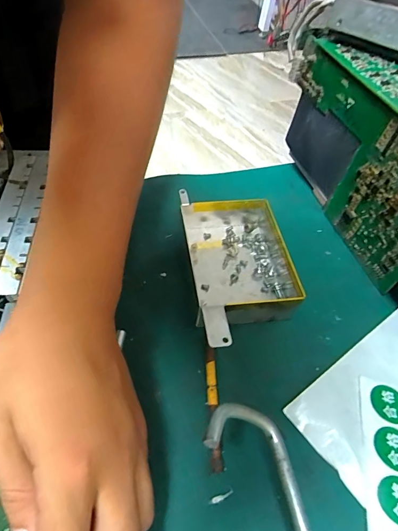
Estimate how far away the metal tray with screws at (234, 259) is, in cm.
28.0
